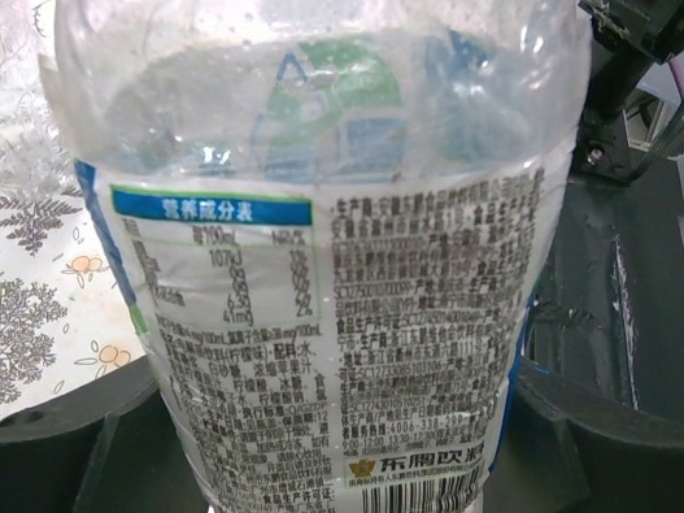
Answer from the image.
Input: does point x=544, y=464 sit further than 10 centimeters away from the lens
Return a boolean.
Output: false
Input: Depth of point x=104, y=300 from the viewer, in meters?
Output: The camera is 0.287 meters from point x=104, y=300.
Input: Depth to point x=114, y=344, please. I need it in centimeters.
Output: Close to 27.5 centimeters.
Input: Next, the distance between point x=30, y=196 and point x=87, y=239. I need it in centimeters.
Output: Just about 5.0 centimeters.
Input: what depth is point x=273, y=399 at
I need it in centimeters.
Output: 6.7 centimeters or so.
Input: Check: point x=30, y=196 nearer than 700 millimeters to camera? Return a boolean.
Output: true
